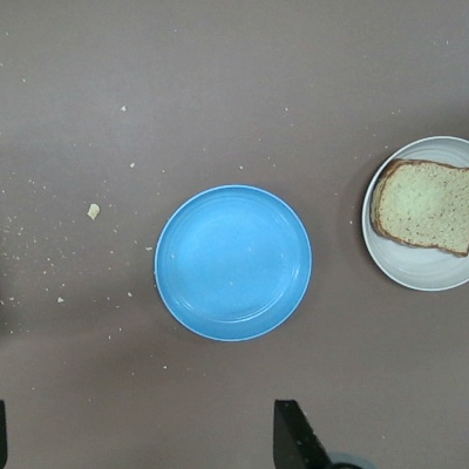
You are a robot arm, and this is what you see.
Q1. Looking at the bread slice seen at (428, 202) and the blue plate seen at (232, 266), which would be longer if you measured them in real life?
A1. blue plate

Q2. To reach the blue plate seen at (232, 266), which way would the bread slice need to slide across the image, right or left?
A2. left

